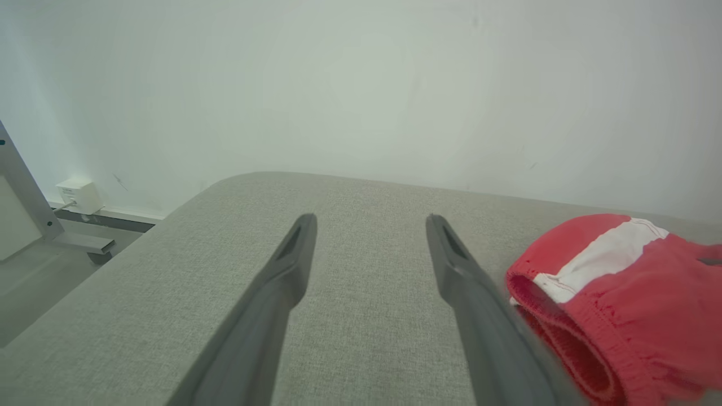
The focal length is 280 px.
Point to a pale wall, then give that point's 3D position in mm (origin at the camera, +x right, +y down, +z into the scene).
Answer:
(361,84), at (2, -260, 542)

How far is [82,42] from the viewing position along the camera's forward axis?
1.891 ft

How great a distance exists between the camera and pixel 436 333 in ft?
0.683

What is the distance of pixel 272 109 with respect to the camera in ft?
1.940

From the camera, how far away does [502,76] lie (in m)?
0.499

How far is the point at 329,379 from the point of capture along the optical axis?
181mm

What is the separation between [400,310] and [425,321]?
0.022 m

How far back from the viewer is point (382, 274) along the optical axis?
0.844 feet

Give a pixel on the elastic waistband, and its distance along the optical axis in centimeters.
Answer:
(564,326), 17.5 centimeters

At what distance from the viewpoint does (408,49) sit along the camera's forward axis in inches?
19.70

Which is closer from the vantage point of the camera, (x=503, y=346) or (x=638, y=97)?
(x=503, y=346)

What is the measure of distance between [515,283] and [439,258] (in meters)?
0.149

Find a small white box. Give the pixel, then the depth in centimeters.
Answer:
[79, 194], 76.2 centimeters

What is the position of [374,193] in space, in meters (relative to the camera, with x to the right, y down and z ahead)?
(0.020, -0.031, 0.397)

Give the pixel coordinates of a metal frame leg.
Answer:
[33,208]

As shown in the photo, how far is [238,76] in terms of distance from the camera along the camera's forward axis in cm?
56.8

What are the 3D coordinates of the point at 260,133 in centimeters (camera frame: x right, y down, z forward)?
(-22.9, -18.5, 62.2)

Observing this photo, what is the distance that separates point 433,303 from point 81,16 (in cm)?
89.9

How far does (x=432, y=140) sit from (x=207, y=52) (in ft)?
1.641

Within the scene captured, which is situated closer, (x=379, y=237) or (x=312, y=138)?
(x=379, y=237)

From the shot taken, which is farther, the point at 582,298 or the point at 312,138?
the point at 312,138
